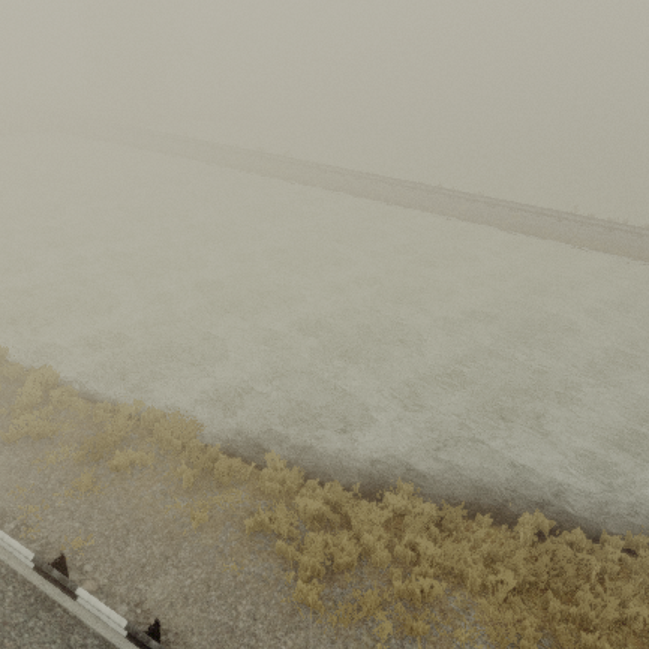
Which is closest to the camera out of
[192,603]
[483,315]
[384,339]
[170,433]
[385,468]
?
[192,603]

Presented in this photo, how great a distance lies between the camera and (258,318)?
18.4 meters

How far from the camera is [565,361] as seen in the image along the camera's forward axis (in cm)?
1800

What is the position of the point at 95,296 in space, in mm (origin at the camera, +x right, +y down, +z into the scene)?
(-9073, -1185, 18521)

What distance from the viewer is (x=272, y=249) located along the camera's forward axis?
2497 cm

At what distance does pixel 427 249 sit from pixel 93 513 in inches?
863

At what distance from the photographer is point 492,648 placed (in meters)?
8.85

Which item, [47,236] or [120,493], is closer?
[120,493]

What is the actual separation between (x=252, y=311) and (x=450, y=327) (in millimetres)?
7860

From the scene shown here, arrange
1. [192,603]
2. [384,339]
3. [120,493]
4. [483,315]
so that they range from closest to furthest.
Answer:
[192,603], [120,493], [384,339], [483,315]

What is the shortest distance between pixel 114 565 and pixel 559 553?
333 inches

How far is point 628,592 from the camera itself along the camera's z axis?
385 inches

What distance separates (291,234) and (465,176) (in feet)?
88.6

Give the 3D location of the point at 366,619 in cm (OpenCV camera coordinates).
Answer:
(70, 501, 894)

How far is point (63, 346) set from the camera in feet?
50.2

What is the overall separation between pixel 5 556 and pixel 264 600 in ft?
15.4

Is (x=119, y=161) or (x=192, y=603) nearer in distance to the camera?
(x=192, y=603)

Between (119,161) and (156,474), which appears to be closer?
(156,474)

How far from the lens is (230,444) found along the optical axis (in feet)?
40.5

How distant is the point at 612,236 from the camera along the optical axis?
29.5m
